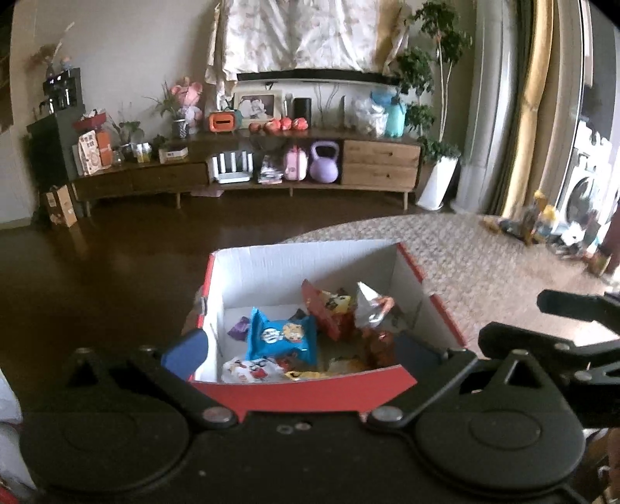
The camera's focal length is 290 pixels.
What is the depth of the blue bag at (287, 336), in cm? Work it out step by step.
True size ~ 8.5 cm
Endpoints: (248, 333), (316, 339)
Size in the image = sqrt((316 - 248)**2 + (339 - 333)**2) = 68 px
Depth = focal length * true size / size in the image = 290 * 8.5 / 68 = 36.2 cm
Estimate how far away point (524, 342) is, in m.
0.098
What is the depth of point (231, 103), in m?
1.732
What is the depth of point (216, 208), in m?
1.856
